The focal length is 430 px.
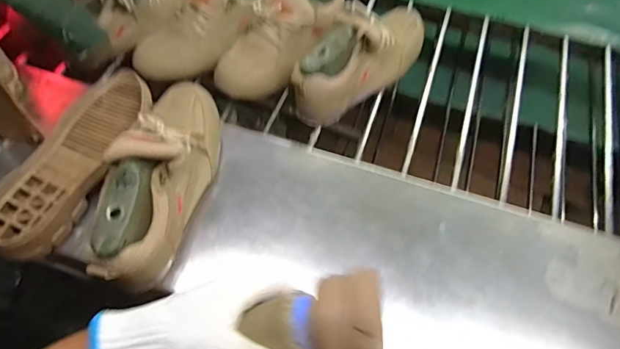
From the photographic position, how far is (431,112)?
1.05 m

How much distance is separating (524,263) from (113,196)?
18.40 inches

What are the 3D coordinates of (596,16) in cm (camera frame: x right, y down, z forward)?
(53.2, -29.3, 79.9)

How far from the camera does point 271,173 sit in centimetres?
56.7

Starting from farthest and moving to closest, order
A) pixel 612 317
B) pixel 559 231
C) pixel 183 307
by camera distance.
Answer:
pixel 559 231
pixel 612 317
pixel 183 307

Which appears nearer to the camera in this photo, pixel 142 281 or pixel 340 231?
pixel 142 281

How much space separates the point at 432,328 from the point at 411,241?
10.2 cm

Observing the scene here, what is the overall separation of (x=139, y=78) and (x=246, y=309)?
0.39m

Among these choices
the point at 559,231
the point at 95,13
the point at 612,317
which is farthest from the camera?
the point at 95,13

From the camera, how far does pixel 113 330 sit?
326 millimetres

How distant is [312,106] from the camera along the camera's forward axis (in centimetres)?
60.2

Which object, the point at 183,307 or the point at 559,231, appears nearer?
the point at 183,307

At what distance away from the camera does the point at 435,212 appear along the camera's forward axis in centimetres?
53.8

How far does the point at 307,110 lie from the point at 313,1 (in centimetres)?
18.0

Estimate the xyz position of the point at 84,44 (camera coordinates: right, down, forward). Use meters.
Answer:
(-0.332, -0.191, 0.633)

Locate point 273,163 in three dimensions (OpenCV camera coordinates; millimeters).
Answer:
(-49, -15, 575)

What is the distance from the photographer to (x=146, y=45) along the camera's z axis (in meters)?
0.63

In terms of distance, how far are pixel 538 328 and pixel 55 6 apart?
28.90 inches

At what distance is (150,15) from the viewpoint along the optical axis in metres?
0.68

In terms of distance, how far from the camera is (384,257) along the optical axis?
0.51 metres

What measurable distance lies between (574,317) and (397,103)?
0.70m

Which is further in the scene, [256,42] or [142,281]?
[256,42]

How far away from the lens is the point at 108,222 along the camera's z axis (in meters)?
0.41
